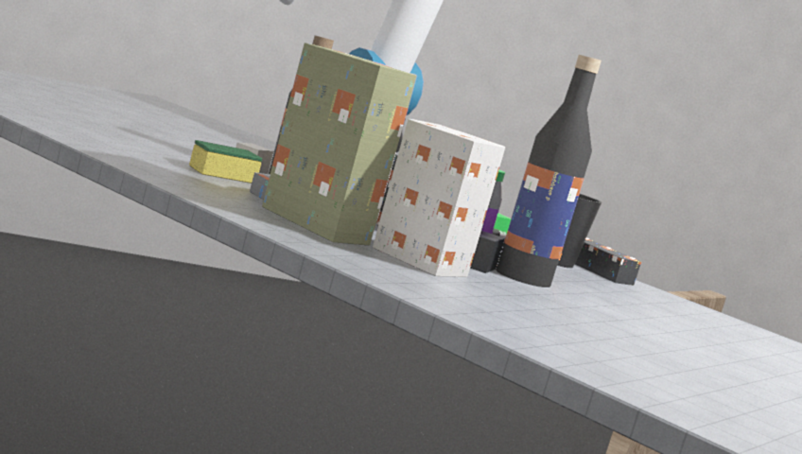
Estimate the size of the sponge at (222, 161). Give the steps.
Real span ≈ 9.9 cm
Edges: (191, 155), (259, 168)
Span in pixels = √((259 − 191)² + (168 − 155)²) = 69 px
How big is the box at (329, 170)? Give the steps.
Real span ≈ 22.3 cm
Edges: (312, 232), (360, 58)
Span in pixels = √((360 − 312)² + (232 − 58)²) = 180 px
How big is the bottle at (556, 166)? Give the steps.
Real span ≈ 30.1 cm
Edges: (522, 281), (589, 57)
Span in pixels = √((589 − 522)² + (281 − 57)²) = 234 px
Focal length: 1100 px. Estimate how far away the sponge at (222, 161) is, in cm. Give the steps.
Distance = focal length × real span ÷ span in pixels = 1100 × 9.9 ÷ 69 = 157.8 cm
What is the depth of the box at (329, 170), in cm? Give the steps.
Distance = focal length × real span ÷ span in pixels = 1100 × 22.3 ÷ 180 = 136.3 cm
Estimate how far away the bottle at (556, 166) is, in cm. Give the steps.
Distance = focal length × real span ÷ span in pixels = 1100 × 30.1 ÷ 234 = 141.5 cm
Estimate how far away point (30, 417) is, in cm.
253.8
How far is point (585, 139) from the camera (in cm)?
140.7
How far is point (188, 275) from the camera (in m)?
4.15
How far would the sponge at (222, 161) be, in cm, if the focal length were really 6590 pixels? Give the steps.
Distance = focal length × real span ÷ span in pixels = 6590 × 9.9 ÷ 69 = 945.5 cm
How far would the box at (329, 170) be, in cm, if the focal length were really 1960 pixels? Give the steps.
Distance = focal length × real span ÷ span in pixels = 1960 × 22.3 ÷ 180 = 242.8 cm
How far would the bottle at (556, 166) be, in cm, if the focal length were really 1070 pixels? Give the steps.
Distance = focal length × real span ÷ span in pixels = 1070 × 30.1 ÷ 234 = 137.6 cm
